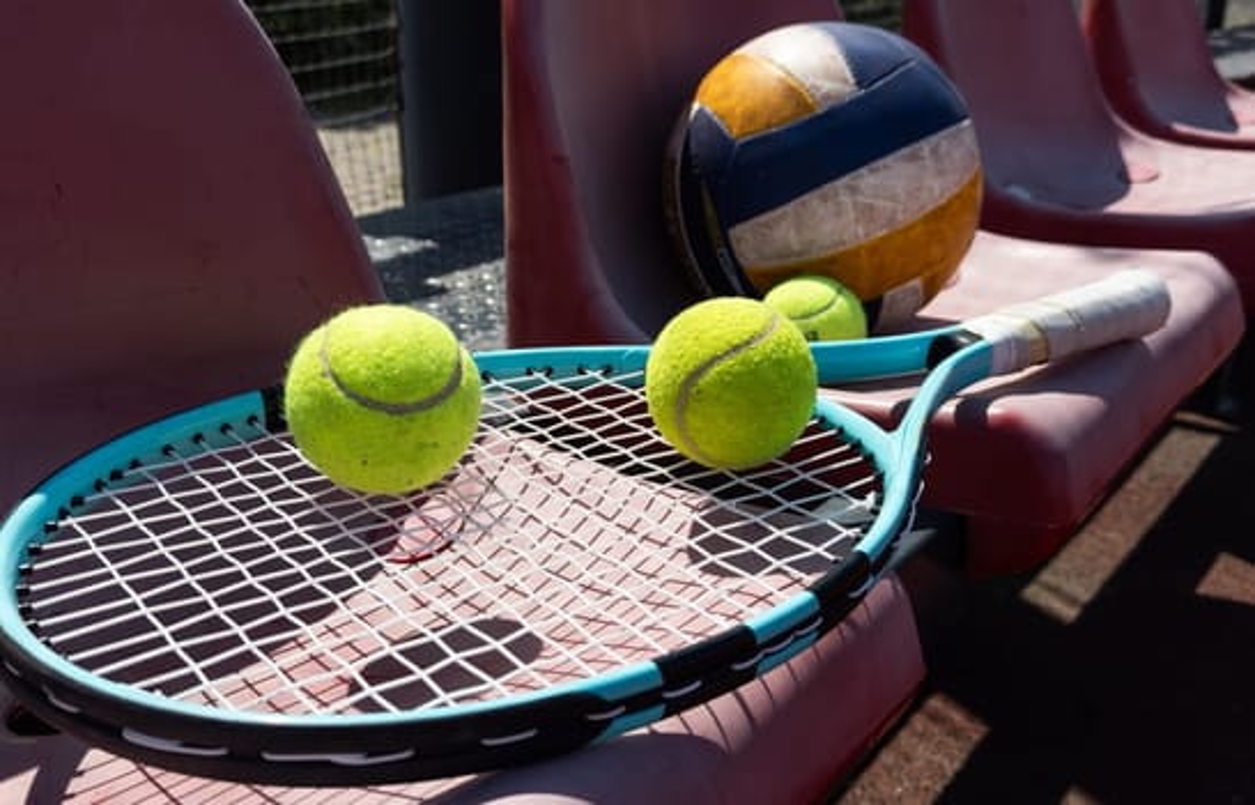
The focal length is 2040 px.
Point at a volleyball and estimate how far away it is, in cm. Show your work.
Position in the image: (826, 169)
Endpoints: (667, 159), (980, 180)
Span in pixels = √((980 − 667)² + (180 − 159)²) = 314 px
Physical span ≈ 17.5 cm
Depth = focal length × physical span / span in pixels = 2040 × 17.5 / 314 = 113.7 cm
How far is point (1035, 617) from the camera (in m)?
1.481
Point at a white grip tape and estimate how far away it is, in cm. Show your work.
Position in the image: (1074, 320)
Endpoints: (987, 341), (1168, 295)
Span in pixels = √((1168 − 987)² + (341 − 295)²) = 187 px
Physical span ≈ 9.5 cm
Depth = focal length × physical span / span in pixels = 2040 × 9.5 / 187 = 103.6 cm
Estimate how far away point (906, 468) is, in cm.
82.8
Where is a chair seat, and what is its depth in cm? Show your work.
Position in the image: (1058, 408)
Endpoints: (943, 509), (1205, 256)
Span in pixels = √((1205 − 943)² + (509 − 256)²) = 364 px
Physical span ≈ 18.1 cm
Depth = focal length × physical span / span in pixels = 2040 × 18.1 / 364 = 101.4 cm
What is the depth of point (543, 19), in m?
1.123
